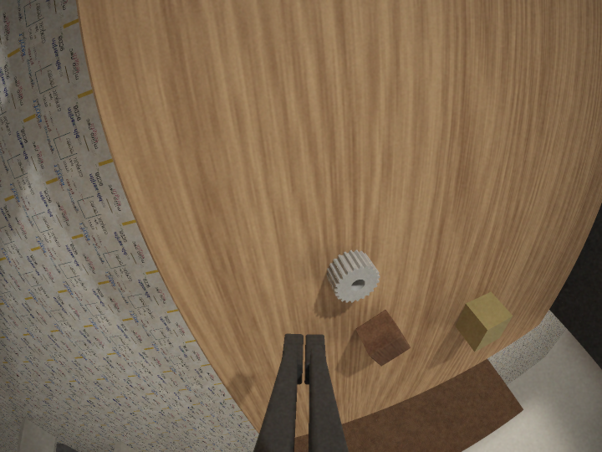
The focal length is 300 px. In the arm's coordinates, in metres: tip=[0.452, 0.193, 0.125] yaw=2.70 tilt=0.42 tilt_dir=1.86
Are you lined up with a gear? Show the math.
Gear: at (351, 272)
Going straight down, the gripper lands at: (276, 260)
Error right in the image ≈ 0.045 m
Error up in the image ≈ -0.005 m
Image right, in the arm's axes = (cos(yaw), sin(yaw)) = (cos(2.70), sin(2.70)) = (-0.904, 0.427)
Image up, in the arm's axes = (-sin(yaw), cos(yaw)) = (-0.427, -0.904)
Move = error right × image right + error up × image up = 0.045 × (-0.904, 0.427) + (-0.005) × (-0.427, -0.904) = (-0.039, 0.024) m
Target = tip + move = (0.452, 0.193) + (-0.039, 0.024) = (0.413, 0.217) m
Length of the move = √((-0.039)² + 0.024²) = 0.046 m
Lined up (within 0.02 m)? 0.046 ≥ 0.02, so no
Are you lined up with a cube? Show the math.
Cube: at (382, 338)
Going straight down, the gripper lands at: (276, 260)
Error right in the image ≈ 0.080 m
Error up in the image ≈ -0.084 m
Image right, in the arm's axes = (cos(yaw), sin(yaw)) = (cos(2.70), sin(2.70)) = (-0.904, 0.427)
Image up, in the arm's axes = (-sin(yaw), cos(yaw)) = (-0.427, -0.904)
Move = error right × image right + error up × image up = 0.080 × (-0.904, 0.427) + (-0.084) × (-0.427, -0.904) = (-0.036, 0.110) m
Target = tip + move = (0.452, 0.193) + (-0.036, 0.110) = (0.416, 0.303) m
Length of the move = √((-0.036)² + 0.110²) = 0.116 m
Lined up (within 0.02 m)? 0.116 ≥ 0.02, so no
